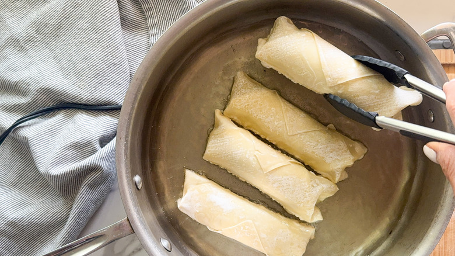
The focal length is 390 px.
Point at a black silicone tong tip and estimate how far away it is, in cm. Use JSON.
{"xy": [352, 110], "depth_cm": 27.5}
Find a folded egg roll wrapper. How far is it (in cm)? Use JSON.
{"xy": [330, 70], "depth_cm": 27.9}
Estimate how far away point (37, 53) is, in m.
0.311
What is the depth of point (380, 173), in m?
0.319
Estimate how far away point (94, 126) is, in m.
0.301
